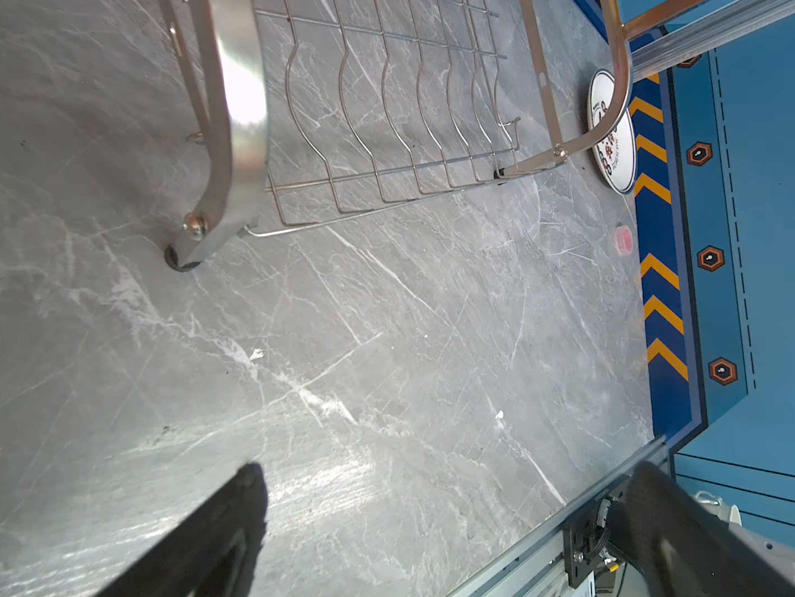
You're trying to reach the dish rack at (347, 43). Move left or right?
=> Left
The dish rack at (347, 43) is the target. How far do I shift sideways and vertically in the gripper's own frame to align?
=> 3.0 inches left; 4.2 inches up
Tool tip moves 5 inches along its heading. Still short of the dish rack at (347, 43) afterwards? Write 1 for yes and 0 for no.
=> 1
